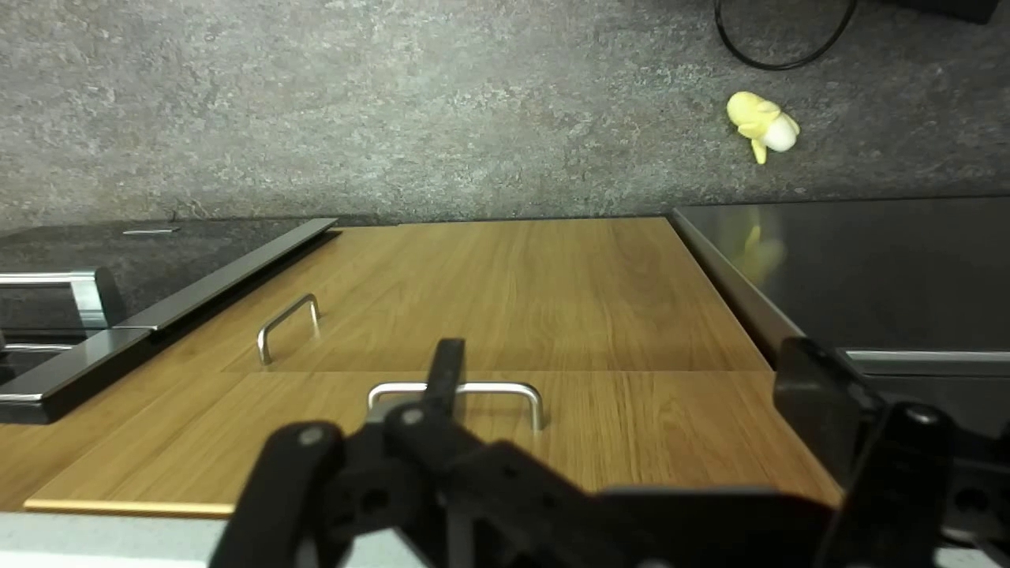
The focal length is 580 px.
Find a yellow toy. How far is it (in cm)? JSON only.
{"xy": [766, 125], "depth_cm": 91.6}
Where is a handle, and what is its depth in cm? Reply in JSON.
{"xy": [306, 298], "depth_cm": 55.6}
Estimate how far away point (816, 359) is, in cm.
14.0
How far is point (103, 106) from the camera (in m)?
1.076
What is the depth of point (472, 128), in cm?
101.0
